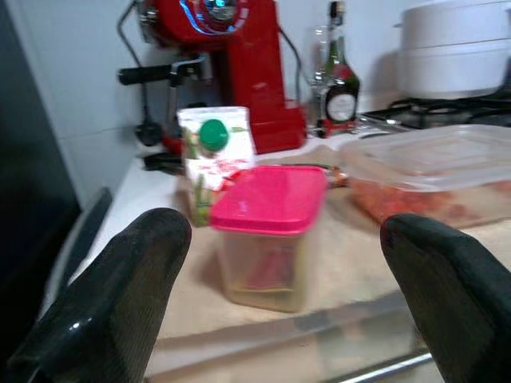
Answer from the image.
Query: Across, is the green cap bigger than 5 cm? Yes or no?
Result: no
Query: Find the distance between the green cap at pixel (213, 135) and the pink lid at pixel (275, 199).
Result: Roughly 11 cm in a straight line.
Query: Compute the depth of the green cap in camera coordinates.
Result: Close to 29 cm.
